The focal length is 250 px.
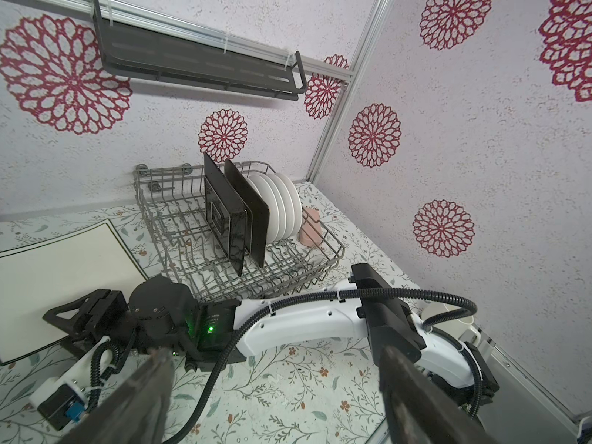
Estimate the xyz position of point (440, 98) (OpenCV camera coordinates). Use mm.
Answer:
(420, -340, 758)

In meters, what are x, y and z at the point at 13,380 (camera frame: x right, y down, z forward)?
(-0.417, 0.220, 0.338)

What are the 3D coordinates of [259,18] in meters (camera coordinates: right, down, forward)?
(-0.094, -0.486, 0.624)

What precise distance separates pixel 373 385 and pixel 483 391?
0.21 meters

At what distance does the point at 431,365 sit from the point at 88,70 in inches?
31.59

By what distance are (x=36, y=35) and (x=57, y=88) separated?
3.40 inches

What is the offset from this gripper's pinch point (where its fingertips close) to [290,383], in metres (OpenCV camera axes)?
(-0.006, 0.239, 0.383)

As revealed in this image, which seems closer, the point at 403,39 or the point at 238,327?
the point at 238,327

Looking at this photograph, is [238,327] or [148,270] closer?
[238,327]

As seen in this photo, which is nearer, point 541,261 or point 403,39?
point 541,261

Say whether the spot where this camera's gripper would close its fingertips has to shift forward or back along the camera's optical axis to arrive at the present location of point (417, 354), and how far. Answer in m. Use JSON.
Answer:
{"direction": "forward", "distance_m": 0.229}

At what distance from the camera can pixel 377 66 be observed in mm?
873

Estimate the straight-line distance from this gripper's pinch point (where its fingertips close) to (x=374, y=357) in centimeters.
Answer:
28.4

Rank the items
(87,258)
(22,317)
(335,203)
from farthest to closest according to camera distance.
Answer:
(335,203), (87,258), (22,317)

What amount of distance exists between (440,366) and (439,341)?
0.114ft

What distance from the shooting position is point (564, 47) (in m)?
0.58

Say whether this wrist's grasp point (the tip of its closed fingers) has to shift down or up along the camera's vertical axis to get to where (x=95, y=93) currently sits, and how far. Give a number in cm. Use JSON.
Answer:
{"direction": "up", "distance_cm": 31.1}

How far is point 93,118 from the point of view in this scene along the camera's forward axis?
531mm

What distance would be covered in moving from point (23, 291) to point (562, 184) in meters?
1.13

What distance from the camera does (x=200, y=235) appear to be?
66.2 centimetres

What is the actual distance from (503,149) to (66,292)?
1030mm

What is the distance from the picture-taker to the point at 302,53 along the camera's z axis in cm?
76.0

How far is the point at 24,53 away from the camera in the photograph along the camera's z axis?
41.0 cm

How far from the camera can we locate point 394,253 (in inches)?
37.24

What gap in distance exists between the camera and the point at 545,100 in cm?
61.0

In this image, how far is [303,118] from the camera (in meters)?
0.94

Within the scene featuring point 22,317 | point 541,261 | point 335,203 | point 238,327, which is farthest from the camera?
point 335,203
